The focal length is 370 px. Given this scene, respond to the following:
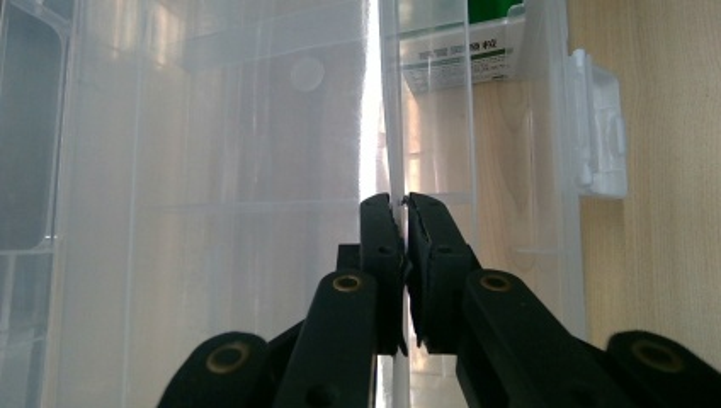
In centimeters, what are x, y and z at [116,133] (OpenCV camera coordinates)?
(-16.6, -4.7, 24.8)

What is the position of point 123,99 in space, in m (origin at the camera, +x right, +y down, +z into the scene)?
(-0.162, -0.071, 0.249)

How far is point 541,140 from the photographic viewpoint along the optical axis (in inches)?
10.08

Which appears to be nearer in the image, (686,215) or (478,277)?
(478,277)

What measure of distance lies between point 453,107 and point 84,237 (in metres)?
0.277

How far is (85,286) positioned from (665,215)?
0.380 metres

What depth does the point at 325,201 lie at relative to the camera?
0.201 m

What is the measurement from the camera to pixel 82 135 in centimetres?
25.2

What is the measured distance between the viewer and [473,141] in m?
0.270

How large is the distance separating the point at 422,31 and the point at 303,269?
0.156 meters

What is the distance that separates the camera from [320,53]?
20.9 cm

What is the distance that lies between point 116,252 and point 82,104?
4.16 inches

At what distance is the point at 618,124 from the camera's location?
19.6cm

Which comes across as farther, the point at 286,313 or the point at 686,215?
the point at 686,215

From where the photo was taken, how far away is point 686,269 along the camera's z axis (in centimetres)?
22.4

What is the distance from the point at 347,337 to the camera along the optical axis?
60 millimetres

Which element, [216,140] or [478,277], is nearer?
[478,277]

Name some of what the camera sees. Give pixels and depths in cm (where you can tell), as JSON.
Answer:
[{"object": "latch", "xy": [599, 128]}, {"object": "box", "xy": [255, 128], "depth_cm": 21.9}, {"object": "packet", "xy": [463, 51], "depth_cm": 23.1}]
